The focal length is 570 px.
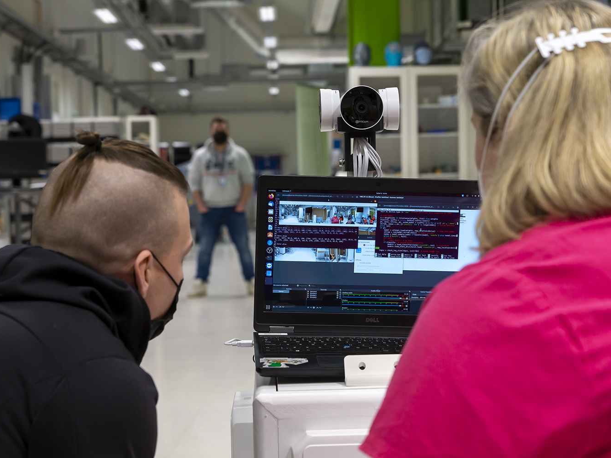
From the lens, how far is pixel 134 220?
35.1 inches

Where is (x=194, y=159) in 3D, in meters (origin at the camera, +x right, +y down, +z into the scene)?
(-1.00, -0.62, 5.12)

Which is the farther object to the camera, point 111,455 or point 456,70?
point 456,70

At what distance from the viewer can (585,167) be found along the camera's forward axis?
20.1 inches

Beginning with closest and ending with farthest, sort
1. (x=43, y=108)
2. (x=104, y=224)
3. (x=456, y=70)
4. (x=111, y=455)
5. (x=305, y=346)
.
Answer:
(x=111, y=455)
(x=104, y=224)
(x=305, y=346)
(x=456, y=70)
(x=43, y=108)

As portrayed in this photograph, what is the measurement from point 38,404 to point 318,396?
39 centimetres

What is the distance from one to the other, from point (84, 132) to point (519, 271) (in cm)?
73

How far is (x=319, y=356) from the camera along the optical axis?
998 millimetres

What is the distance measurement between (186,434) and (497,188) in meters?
2.07

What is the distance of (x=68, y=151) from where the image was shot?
715cm

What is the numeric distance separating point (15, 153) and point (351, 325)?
18.0 ft

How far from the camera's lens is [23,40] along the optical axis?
927 centimetres

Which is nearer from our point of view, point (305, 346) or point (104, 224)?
point (104, 224)

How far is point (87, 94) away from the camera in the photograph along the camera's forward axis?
1260 centimetres

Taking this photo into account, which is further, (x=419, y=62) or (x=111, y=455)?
(x=419, y=62)

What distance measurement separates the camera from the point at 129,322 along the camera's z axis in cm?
84

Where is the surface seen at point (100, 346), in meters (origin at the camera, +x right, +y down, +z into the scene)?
(-0.26, 0.15, 0.74)

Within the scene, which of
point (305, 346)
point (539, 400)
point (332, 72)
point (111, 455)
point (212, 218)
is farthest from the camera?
point (332, 72)

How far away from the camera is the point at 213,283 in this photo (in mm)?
5953

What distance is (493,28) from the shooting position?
65cm

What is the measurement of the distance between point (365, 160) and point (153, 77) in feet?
49.8

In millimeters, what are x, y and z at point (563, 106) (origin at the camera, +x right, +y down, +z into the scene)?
(238, -113, 526)

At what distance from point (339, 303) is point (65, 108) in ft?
37.0
